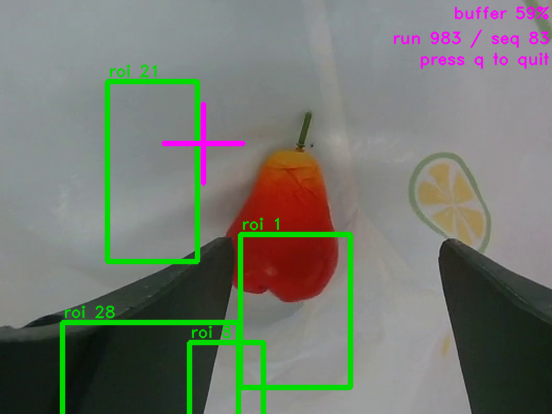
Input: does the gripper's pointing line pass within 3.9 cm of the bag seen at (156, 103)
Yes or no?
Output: no
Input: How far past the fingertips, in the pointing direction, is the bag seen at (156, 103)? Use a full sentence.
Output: Measured along the approach axis, the fingertips are short of the bag seen at (156, 103) by 7.7 cm.
